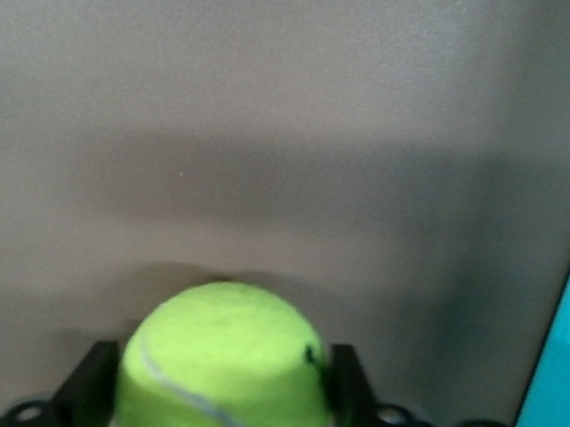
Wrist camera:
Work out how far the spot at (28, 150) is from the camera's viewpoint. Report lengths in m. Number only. 0.144
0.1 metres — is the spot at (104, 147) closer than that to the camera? no
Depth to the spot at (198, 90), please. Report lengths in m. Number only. 0.150
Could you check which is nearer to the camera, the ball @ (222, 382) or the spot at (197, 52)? ball @ (222, 382)
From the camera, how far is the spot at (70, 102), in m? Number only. 0.142
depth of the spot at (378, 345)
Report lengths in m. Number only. 0.194
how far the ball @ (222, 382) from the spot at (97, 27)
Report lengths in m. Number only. 0.108
